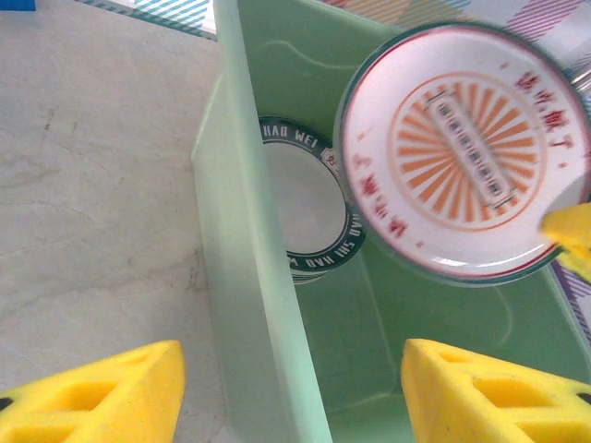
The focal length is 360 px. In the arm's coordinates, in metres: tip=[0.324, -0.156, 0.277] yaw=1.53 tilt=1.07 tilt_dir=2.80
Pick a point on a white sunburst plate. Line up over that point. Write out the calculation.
White sunburst plate: pixel (463, 126)
Going straight down, the gripper lands at: (140, 412)
Offset right in the picture: about 0.146 m
Offset up in the picture: about 0.170 m
Picture right, in the arm's axes = (cos(yaw), sin(yaw)) = (cos(1.53), sin(1.53)) = (0.041, 0.999)
Picture up, in the arm's axes = (-sin(yaw), cos(yaw)) = (-0.999, 0.041)
Move = offset right * picture right + offset up * picture up = 0.146 * (0.041, 0.999) + 0.170 * (-0.999, 0.041) = (-0.164, 0.153) m
Goal = tip + move = (0.324, -0.156) + (-0.164, 0.153) = (0.160, -0.003) m
Distance to move = sqrt((-0.164)^2 + 0.153^2) = 0.224 m
Already lined up (within 0.02 m)? 0.224 >= 0.02, so no
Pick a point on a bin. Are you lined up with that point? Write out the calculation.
Bin: pixel (342, 377)
Going straight down, the gripper lands at: (140, 412)
Offset right in the picture: about 0.193 m
Offset up in the picture: about 0.038 m
Picture right, in the arm's axes = (cos(yaw), sin(yaw)) = (cos(1.53), sin(1.53)) = (0.041, 0.999)
Picture up, in the arm's axes = (-sin(yaw), cos(yaw)) = (-0.999, 0.041)
Move = offset right * picture right + offset up * picture up = 0.193 * (0.041, 0.999) + 0.038 * (-0.999, 0.041) = (-0.030, 0.194) m
Goal = tip + move = (0.324, -0.156) + (-0.030, 0.194) = (0.294, 0.038) m
Distance to move = sqrt((-0.030)^2 + 0.194^2) = 0.196 m
Lined up (within 0.02 m)? 0.196 >= 0.02, so no
